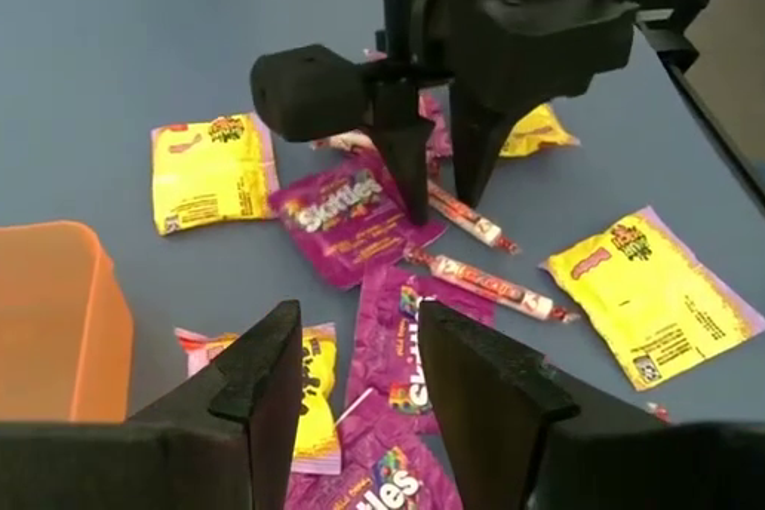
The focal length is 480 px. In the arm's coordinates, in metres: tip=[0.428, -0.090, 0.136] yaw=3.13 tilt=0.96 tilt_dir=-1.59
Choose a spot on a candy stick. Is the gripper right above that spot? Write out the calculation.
Candy stick: pixel (463, 275)
Going straight down, the gripper lands at: (336, 451)
Gap right in the image ≈ 0.070 m
Gap up in the image ≈ 0.089 m
Image right, in the arm's axes = (cos(yaw), sin(yaw)) = (cos(3.13), sin(3.13)) = (-1.000, 0.012)
Image up, in the arm's axes = (-sin(yaw), cos(yaw)) = (-0.012, -1.000)
Move = gap right × image right + gap up × image up = 0.070 × (-1.000, 0.012) + 0.089 × (-0.012, -1.000) = (-0.071, -0.088) m
Target = tip + move = (0.428, -0.090) + (-0.071, -0.088) = (0.357, -0.178) m
Distance to move = √((-0.071)² + (-0.088)²) = 0.113 m
Lined up (within 0.02 m)? 0.113 ≥ 0.02, so no
